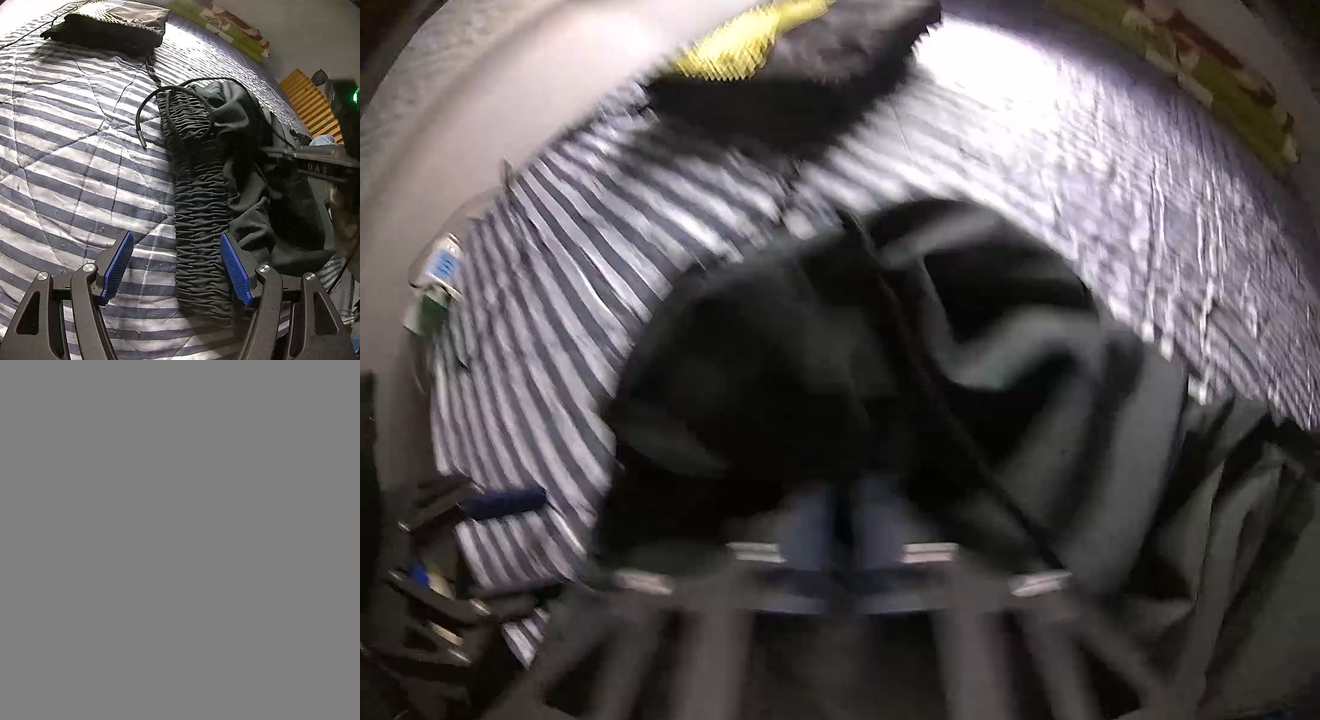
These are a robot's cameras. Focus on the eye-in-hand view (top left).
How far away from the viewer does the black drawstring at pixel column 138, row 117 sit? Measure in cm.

about 20.7 centimetres

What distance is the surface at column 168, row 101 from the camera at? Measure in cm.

about 19.5 centimetres

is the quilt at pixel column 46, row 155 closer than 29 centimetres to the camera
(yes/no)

yes

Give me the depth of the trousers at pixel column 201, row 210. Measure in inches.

about 6.0 inches

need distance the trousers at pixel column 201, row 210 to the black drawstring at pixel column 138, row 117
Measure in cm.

about 14.1 centimetres

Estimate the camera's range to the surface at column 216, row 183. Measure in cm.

about 15.9 centimetres

